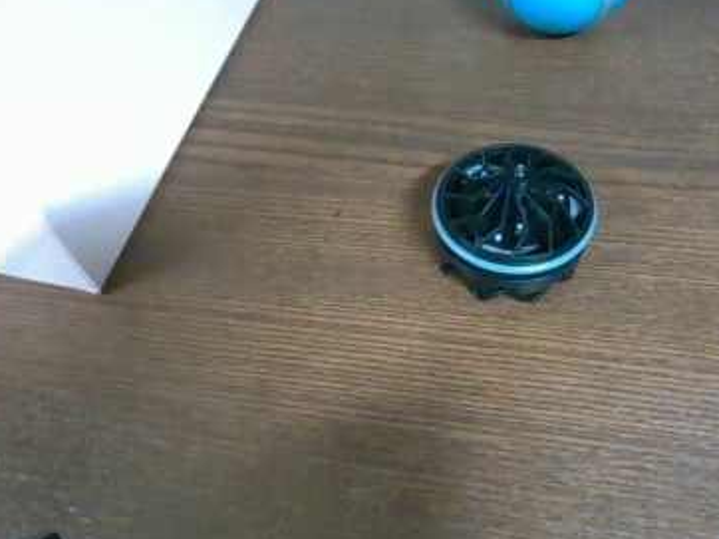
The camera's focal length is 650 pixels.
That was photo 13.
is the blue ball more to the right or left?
right
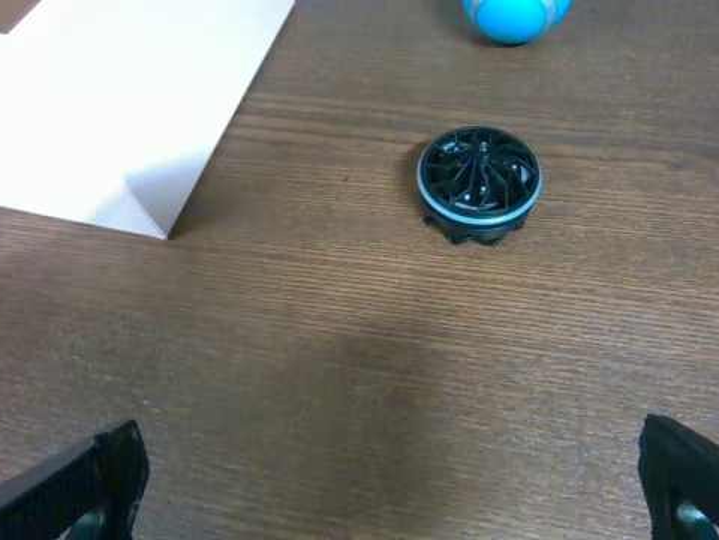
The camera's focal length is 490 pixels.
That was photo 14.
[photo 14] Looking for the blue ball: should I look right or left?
right
